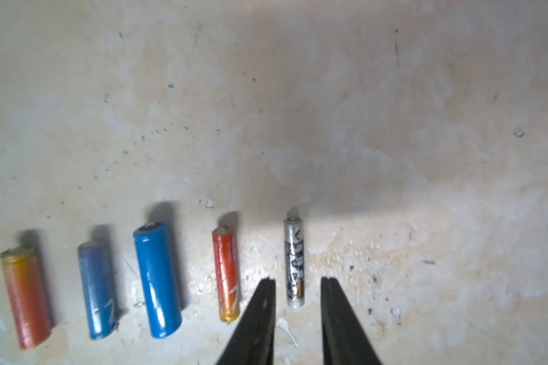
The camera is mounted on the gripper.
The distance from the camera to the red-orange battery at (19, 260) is 10.7 centimetres.
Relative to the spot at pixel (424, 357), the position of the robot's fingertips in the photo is higher.
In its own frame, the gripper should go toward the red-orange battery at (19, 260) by 11.7 centimetres to the left and 0.1 centimetres up.
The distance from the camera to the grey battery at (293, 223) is 12.5 centimetres.
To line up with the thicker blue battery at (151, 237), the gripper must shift left.
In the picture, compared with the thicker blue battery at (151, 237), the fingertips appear lower.
